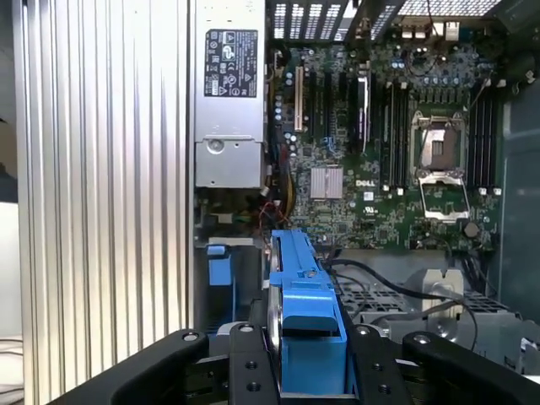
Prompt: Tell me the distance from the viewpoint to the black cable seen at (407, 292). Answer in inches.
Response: 16.6 in

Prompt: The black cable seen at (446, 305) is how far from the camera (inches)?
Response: 14.9 in

